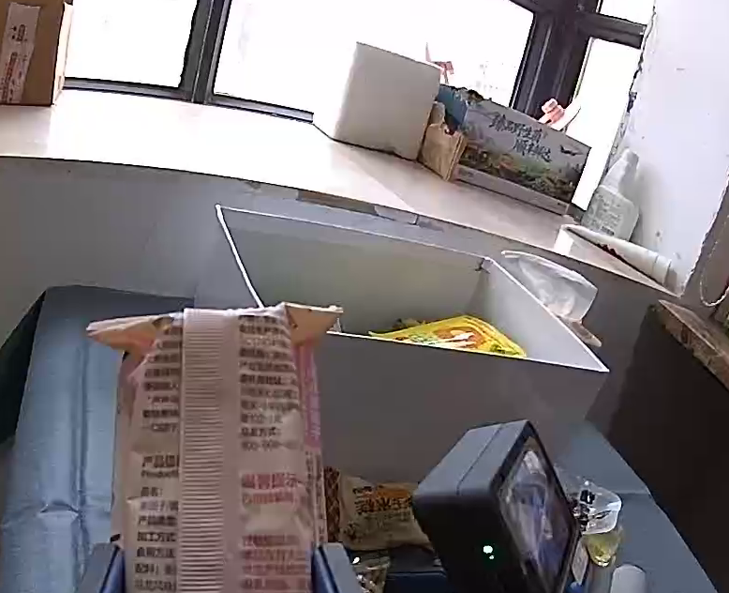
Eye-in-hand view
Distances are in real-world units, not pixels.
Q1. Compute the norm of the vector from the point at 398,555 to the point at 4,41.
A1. about 79.2 centimeters

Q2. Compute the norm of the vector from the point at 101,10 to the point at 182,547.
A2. about 106.8 centimeters

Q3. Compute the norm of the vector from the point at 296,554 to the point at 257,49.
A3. about 109.1 centimeters

